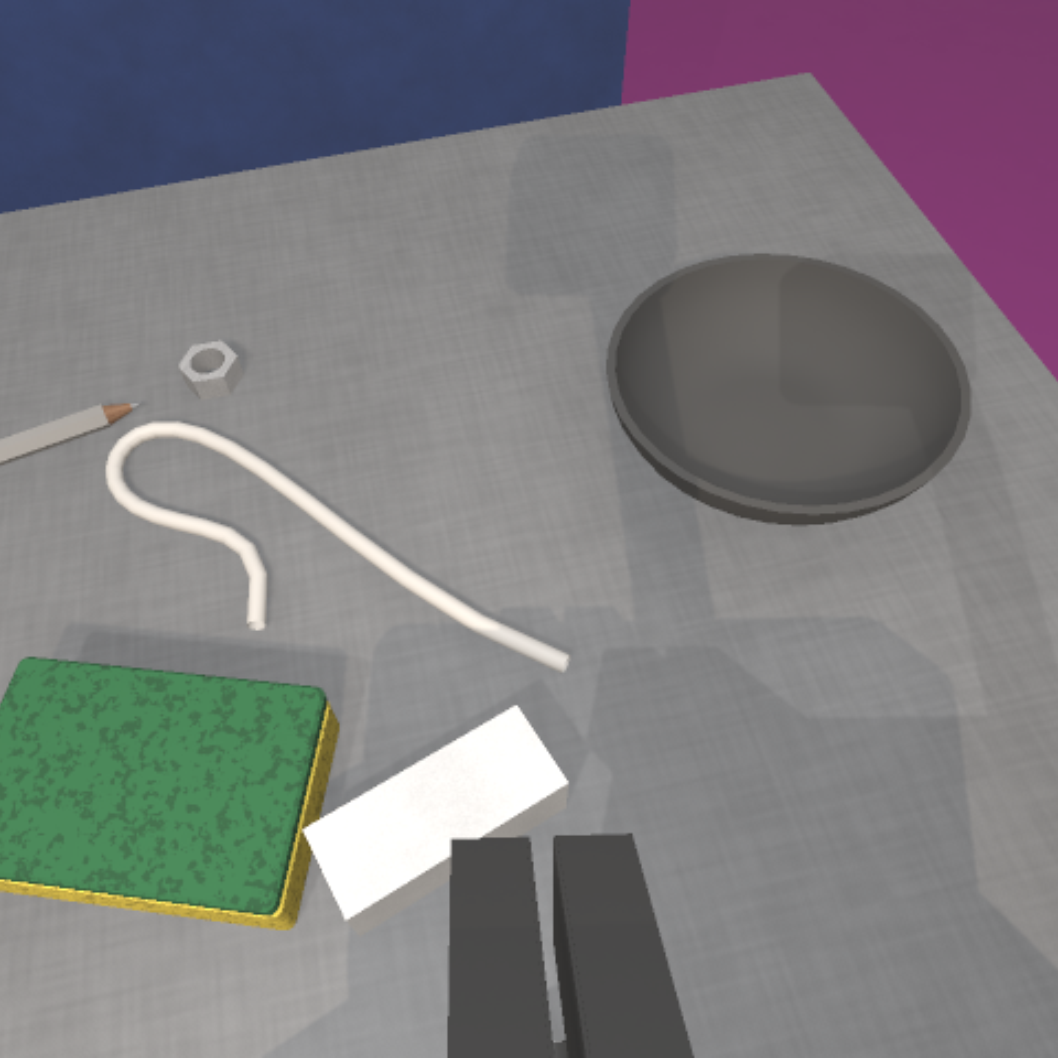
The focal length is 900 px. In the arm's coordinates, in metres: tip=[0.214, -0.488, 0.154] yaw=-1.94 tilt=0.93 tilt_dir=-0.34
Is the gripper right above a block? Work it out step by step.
Block: at (428, 810)
Spot straight below the gripper: (537, 970)
Error right in the image ≈ -0.025 m
Error up in the image ≈ 0.034 m
Image right, in the arm's axes = (cos(yaw), sin(yaw)) = (cos(-1.94), sin(-1.94)) = (-0.361, -0.933)
Image up, in the arm's axes = (-sin(yaw), cos(yaw)) = (0.933, -0.361)
Move = error right × image right + error up × image up = -0.025 × (-0.361, -0.933) + 0.034 × (0.933, -0.361) = (0.041, 0.011) m
Goal = tip + move = (0.214, -0.488) + (0.041, 0.011) = (0.255, -0.477) m
Length of the move = √(0.041² + 0.011²) = 0.042 m
Lined up (within 0.02 m)? 0.042 ≥ 0.02, so no
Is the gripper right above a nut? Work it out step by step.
Nut: at (208, 360)
Spot straight below the gripper: (537, 970)
Error right in the image ≈ -0.112 m
Error up in the image ≈ 0.214 m
Image right, in the arm's axes = (cos(yaw), sin(yaw)) = (cos(-1.94), sin(-1.94)) = (-0.361, -0.933)
Image up, in the arm's axes = (-sin(yaw), cos(yaw)) = (0.933, -0.361)
Move = error right × image right + error up × image up = -0.112 × (-0.361, -0.933) + 0.214 × (0.933, -0.361) = (0.240, 0.027) m
Goal = tip + move = (0.214, -0.488) + (0.240, 0.027) = (0.454, -0.461) m
Length of the move = √(0.240² + 0.027²) = 0.242 m
Lined up (within 0.02 m)? 0.242 ≥ 0.02, so no
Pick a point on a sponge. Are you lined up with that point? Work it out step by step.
Sponge: at (146, 792)
Spot straight below the gripper: (537, 970)
Error right in the image ≈ -0.097 m
Error up in the image ≈ 0.040 m
Image right, in the arm's axes = (cos(yaw), sin(yaw)) = (cos(-1.94), sin(-1.94)) = (-0.361, -0.933)
Image up, in the arm's axes = (-sin(yaw), cos(yaw)) = (0.933, -0.361)
Move = error right × image right + error up × image up = -0.097 × (-0.361, -0.933) + 0.040 × (0.933, -0.361) = (0.072, 0.076) m
Goal = tip + move = (0.214, -0.488) + (0.072, 0.076) = (0.286, -0.412) m
Length of the move = √(0.072² + 0.076²) = 0.105 m
Lined up (within 0.02 m)? 0.105 ≥ 0.02, so no
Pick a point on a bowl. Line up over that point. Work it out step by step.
Bowl: at (787, 389)
Spot straight below the gripper: (537, 970)
Error right in the image ≈ 0.101 m
Error up in the image ≈ 0.184 m
Image right, in the arm's axes = (cos(yaw), sin(yaw)) = (cos(-1.94), sin(-1.94)) = (-0.361, -0.933)
Image up, in the arm's axes = (-sin(yaw), cos(yaw)) = (0.933, -0.361)
Move = error right × image right + error up × image up = 0.101 × (-0.361, -0.933) + 0.184 × (0.933, -0.361) = (0.135, -0.161) m
Goal = tip + move = (0.214, -0.488) + (0.135, -0.161) = (0.349, -0.649) m
Length of the move = √(0.135² + (-0.161)²) = 0.210 m
Lined up to begin with (within 0.02 m)? 0.210 ≥ 0.02, so no
